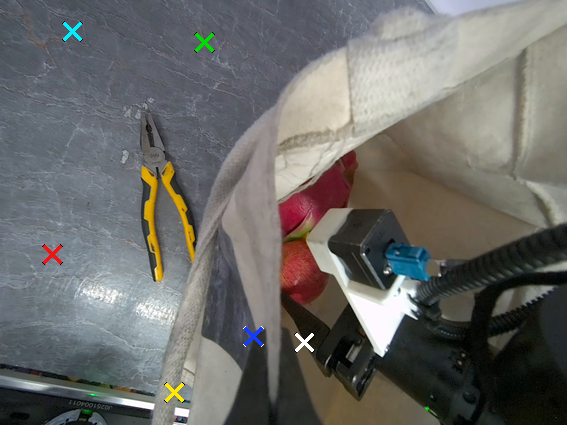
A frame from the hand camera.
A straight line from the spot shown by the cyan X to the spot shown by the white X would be 361 millimeters long.
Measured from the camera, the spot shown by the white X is 184 millimeters away.
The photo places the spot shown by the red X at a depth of 232 millimeters.
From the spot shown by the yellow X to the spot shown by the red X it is 223 millimeters.
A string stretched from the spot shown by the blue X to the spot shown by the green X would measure 323 millimeters.
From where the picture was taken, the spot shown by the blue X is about 91 millimeters away.
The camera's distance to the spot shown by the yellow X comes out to 120 millimeters.
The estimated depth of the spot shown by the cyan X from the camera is 229 millimeters.
